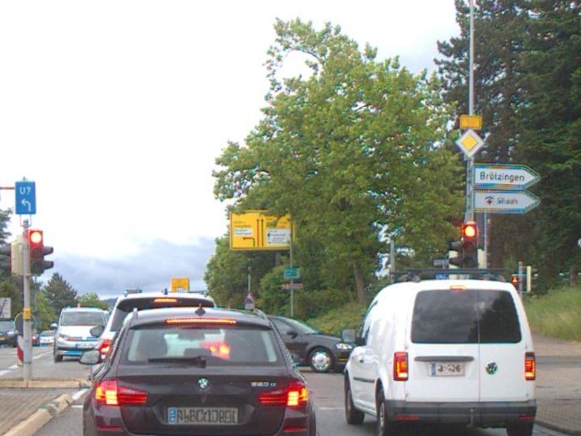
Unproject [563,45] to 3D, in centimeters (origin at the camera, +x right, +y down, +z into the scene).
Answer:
(1281, -769, 6692)

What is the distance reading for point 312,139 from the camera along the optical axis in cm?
5920

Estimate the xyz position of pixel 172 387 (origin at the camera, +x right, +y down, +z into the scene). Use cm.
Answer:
(-86, 118, 1006)

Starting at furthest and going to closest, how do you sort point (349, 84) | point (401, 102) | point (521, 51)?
point (521, 51) > point (349, 84) > point (401, 102)

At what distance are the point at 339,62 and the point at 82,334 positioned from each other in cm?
2173

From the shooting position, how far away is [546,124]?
2705 inches

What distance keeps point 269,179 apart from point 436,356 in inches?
1807

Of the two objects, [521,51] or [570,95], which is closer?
[570,95]

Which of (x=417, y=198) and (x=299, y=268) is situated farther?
(x=299, y=268)

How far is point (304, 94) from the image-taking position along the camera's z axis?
61638mm

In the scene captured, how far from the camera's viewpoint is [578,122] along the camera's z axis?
66740mm

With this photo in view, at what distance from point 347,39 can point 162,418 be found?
52.7 meters

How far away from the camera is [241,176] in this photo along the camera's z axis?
207ft

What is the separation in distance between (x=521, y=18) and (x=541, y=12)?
12426 millimetres

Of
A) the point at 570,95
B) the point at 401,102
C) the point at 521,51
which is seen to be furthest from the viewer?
the point at 521,51

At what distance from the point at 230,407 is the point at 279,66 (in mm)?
52060

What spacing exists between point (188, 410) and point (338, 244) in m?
50.9

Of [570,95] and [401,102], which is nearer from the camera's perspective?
[401,102]

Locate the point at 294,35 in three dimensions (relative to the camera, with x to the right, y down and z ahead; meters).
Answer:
(0.17, -7.59, 61.65)

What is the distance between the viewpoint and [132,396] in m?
10.2

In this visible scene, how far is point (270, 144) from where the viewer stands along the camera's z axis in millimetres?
61154

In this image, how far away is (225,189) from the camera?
64.4m

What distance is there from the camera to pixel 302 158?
6364 cm
